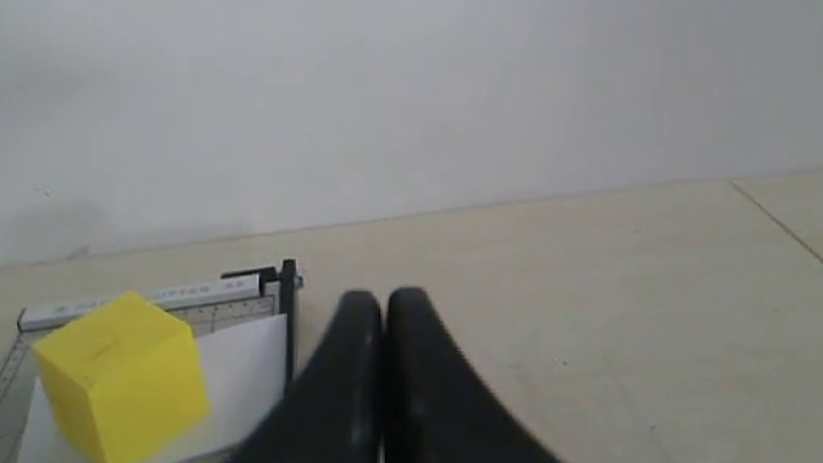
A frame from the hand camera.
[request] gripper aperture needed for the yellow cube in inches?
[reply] 3.4 inches
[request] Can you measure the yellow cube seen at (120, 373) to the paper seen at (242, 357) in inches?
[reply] 4.0 inches
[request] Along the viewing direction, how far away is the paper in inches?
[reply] 18.6 inches
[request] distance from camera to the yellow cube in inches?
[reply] 15.0 inches
